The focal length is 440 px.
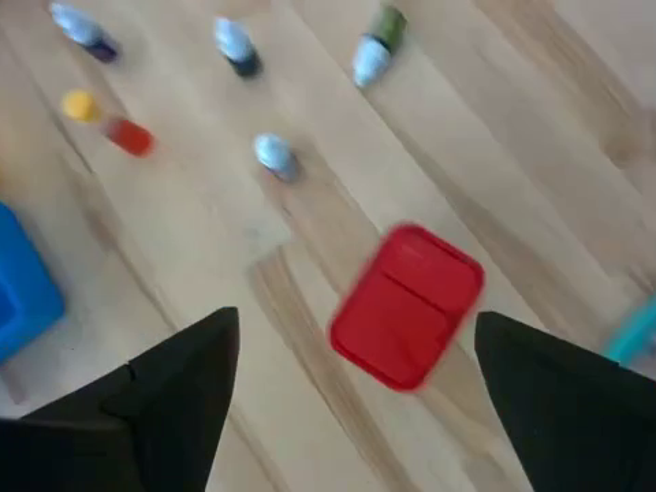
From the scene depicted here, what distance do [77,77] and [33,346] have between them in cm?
18.9

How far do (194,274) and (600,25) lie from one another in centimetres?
29.5

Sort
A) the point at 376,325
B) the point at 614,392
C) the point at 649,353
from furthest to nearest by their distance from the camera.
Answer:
the point at 649,353 > the point at 376,325 > the point at 614,392

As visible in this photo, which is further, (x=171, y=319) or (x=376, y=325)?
(x=171, y=319)

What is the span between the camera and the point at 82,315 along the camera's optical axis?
0.29 metres

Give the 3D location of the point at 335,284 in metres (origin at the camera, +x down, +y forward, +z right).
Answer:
(0.024, 0.275, 0.004)

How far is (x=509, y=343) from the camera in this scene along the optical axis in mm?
91

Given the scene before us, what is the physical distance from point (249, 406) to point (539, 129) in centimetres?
24.5

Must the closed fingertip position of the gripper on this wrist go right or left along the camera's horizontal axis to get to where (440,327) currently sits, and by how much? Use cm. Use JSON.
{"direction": "right", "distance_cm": 3.9}

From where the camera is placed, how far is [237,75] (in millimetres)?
295

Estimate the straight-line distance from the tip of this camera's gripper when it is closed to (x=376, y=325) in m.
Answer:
0.08

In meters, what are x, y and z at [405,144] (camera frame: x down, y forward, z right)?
(-0.063, 0.278, 0.048)

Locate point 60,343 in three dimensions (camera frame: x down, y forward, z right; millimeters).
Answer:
(65, 290, -179)

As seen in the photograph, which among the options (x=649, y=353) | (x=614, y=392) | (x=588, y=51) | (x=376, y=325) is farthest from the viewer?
(x=588, y=51)

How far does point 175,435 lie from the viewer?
0.232 feet

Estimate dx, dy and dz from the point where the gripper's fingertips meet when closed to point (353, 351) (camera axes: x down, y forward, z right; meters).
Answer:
(0.025, 0.081, 0.003)

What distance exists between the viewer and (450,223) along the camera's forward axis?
0.27 metres

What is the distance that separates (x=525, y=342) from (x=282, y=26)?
0.27 meters

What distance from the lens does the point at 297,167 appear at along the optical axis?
0.919 ft

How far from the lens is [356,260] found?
275mm

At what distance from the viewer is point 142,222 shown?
29.2cm

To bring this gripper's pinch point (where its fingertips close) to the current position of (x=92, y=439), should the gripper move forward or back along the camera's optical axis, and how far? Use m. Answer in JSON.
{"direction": "back", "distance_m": 0.060}

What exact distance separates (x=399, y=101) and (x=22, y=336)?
0.902ft

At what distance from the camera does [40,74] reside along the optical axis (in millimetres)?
311

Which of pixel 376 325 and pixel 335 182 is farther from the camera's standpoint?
pixel 335 182

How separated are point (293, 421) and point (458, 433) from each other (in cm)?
9.8

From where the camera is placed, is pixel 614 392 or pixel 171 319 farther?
pixel 171 319
